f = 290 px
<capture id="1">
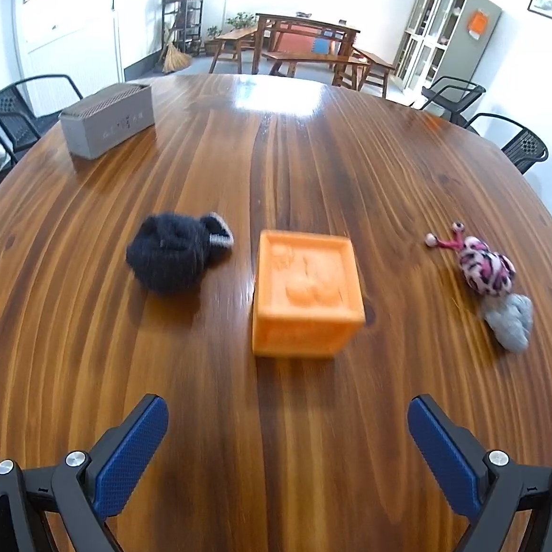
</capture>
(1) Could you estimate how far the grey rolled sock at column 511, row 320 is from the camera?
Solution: 7.5 inches
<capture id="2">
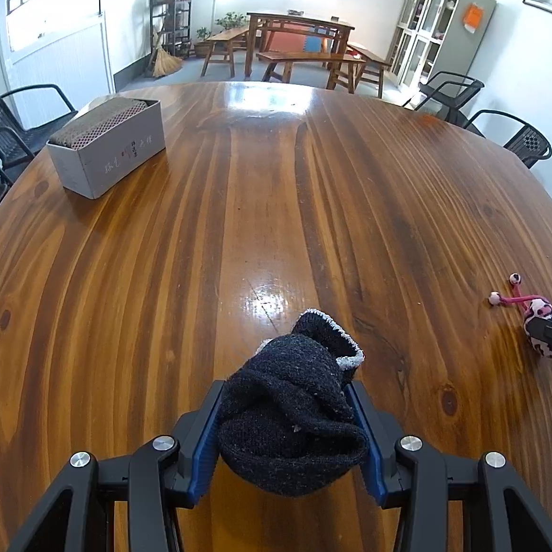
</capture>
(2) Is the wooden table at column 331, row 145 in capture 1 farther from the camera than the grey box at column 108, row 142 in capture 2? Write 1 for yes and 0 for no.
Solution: 1
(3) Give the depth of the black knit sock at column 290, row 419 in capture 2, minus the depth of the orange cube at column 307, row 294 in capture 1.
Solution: -2.4 inches
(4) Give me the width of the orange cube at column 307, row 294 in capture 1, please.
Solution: 2.2 inches
